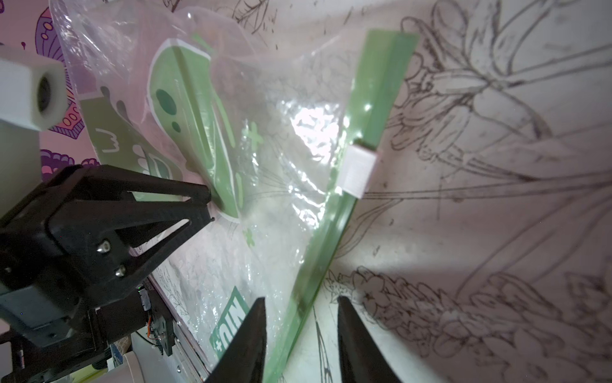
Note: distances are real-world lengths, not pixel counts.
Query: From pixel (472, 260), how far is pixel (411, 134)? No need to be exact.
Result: A straight line from pixel (472, 260) to pixel (411, 134) would be 4 cm long.
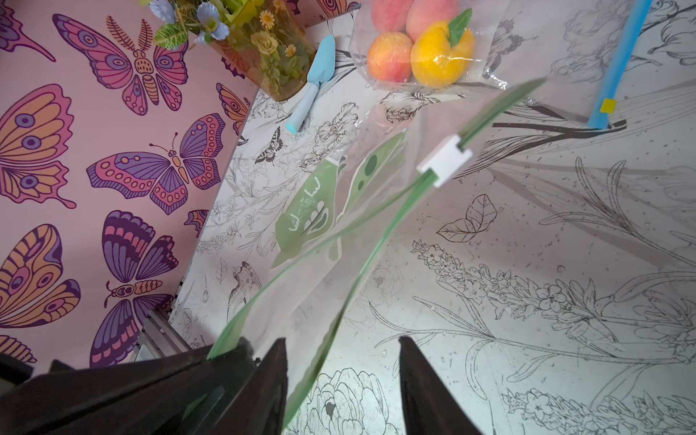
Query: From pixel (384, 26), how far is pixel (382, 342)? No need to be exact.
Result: A straight line from pixel (384, 26) to pixel (382, 342) would be 41 cm long.
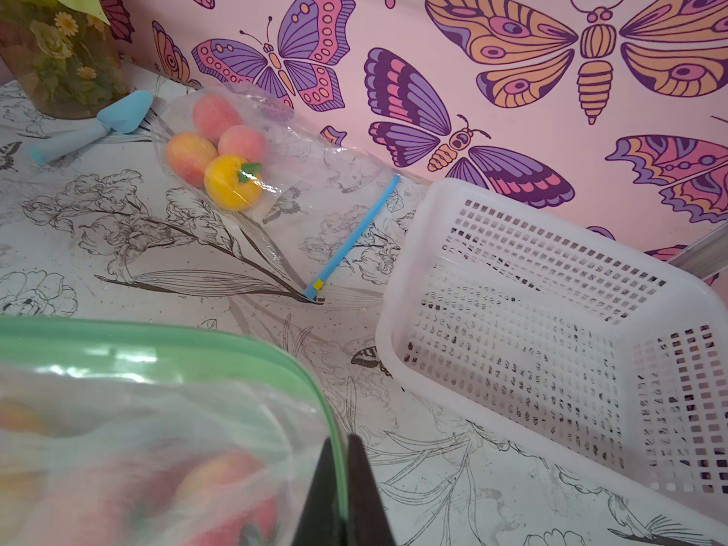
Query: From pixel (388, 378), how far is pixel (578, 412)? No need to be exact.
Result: A straight line from pixel (388, 378) to pixel (578, 412) would be 22 cm long.
